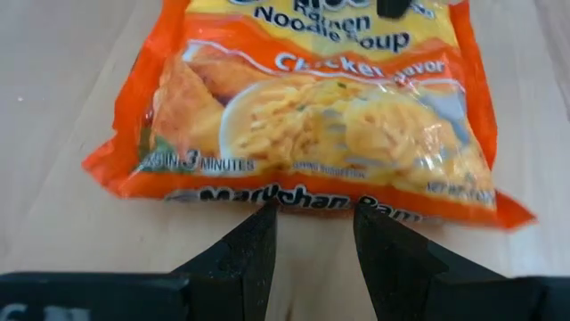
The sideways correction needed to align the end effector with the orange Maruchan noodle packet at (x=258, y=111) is 20 millimetres to the left.
